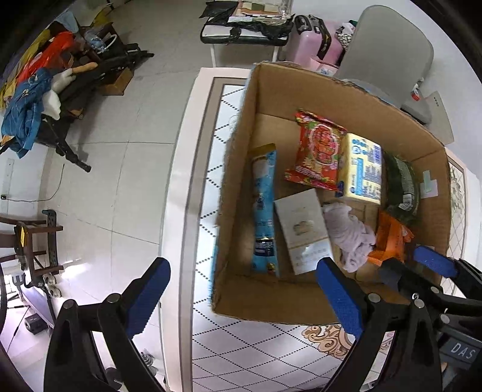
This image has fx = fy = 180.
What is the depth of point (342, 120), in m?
0.214
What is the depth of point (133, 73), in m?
1.002
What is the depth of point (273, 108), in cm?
23.3
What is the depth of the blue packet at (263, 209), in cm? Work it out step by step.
Physical size ≈ 16.2 cm
Edges: (262, 146), (265, 272)
Size in pixels = √((265 − 262)² + (272 − 146)²) = 126 px
Distance = focal length × physical size ÷ size in pixels = 180 × 16.2 ÷ 126 = 23.1 cm
